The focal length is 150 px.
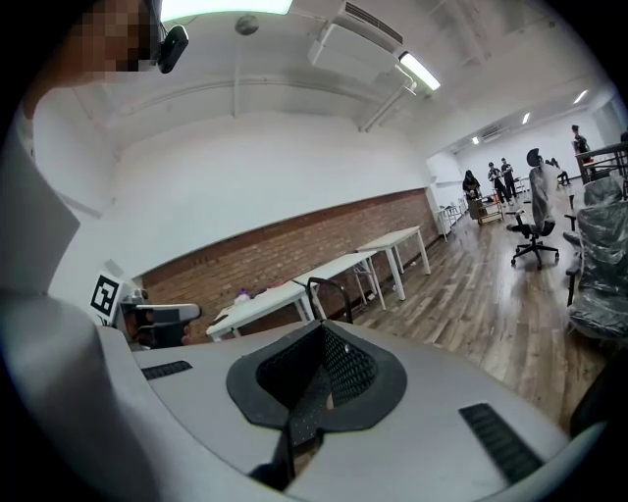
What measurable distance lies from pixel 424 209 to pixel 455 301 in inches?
103.87

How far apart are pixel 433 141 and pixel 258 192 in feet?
12.83

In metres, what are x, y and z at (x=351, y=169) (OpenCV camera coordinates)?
(0.458, -1.240, 2.054)

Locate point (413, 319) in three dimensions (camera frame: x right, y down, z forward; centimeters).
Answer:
(91.0, 67.3, 125.9)

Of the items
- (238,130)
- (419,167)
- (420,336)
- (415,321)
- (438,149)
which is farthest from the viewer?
(419,167)

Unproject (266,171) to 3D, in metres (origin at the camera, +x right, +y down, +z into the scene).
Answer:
(-0.631, -0.922, 1.531)

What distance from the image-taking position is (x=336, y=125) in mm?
2057

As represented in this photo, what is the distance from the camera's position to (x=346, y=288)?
1962 millimetres

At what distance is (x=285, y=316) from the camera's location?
1.60 m

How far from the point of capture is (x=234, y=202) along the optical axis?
1367 millimetres

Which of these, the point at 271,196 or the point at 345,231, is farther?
the point at 345,231

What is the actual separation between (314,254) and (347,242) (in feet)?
1.72

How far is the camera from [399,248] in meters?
2.49

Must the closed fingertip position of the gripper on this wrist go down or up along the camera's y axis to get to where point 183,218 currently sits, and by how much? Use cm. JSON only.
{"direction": "up", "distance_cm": 38.0}

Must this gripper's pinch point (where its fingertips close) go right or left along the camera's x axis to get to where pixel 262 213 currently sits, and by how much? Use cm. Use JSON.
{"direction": "left", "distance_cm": 61.5}

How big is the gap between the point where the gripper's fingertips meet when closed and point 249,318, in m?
1.07

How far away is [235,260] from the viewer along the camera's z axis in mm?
1451

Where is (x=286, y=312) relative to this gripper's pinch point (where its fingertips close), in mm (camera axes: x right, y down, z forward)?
(-398, 649, 1503)

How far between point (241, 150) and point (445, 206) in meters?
4.73

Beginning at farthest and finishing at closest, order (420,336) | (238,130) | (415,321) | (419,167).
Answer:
(419,167), (238,130), (415,321), (420,336)

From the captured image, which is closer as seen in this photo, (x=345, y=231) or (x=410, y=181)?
(x=345, y=231)

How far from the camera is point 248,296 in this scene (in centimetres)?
133.8

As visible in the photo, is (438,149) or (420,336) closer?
(420,336)

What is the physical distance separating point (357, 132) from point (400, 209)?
5.402ft

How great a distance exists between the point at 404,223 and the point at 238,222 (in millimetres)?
2754

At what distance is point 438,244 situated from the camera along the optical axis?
2919 millimetres

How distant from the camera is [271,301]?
3.488ft
